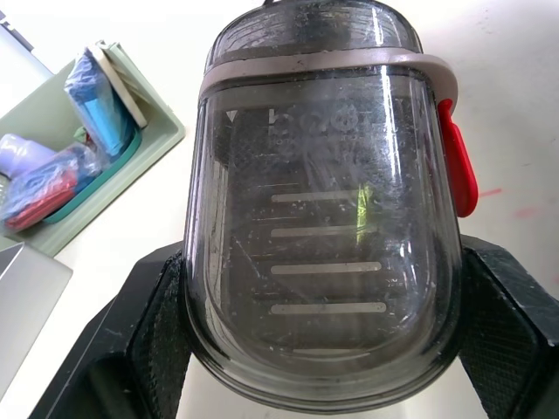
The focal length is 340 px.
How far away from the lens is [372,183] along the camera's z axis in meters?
0.07

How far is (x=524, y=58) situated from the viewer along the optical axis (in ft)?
0.69

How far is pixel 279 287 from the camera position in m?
0.07

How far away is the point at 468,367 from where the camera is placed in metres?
0.08

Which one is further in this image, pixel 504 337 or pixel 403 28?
pixel 403 28

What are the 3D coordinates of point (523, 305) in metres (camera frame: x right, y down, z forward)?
(0.042, 0.016, 0.060)

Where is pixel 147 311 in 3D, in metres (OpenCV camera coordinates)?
(-0.025, 0.018, 0.063)

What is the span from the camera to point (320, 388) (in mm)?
68

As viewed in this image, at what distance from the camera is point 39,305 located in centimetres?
31.5

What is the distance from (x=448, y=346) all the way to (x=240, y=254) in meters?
0.05

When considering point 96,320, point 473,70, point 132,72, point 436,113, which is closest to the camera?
point 96,320

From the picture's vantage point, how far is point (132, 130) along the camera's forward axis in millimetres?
442

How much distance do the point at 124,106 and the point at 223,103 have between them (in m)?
0.40

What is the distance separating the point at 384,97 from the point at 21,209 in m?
0.47

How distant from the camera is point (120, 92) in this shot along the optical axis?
1.331 feet

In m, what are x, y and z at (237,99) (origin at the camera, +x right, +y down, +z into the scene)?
(-0.011, -0.028, 0.084)

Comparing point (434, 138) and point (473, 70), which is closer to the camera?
point (434, 138)

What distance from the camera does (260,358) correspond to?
0.07 meters

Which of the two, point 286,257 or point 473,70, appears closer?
point 286,257

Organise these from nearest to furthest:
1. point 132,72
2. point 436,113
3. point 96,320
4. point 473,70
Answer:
1. point 96,320
2. point 436,113
3. point 473,70
4. point 132,72

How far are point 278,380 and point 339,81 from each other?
6.7 cm

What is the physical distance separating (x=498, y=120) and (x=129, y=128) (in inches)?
15.91

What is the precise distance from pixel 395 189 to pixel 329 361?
37 mm
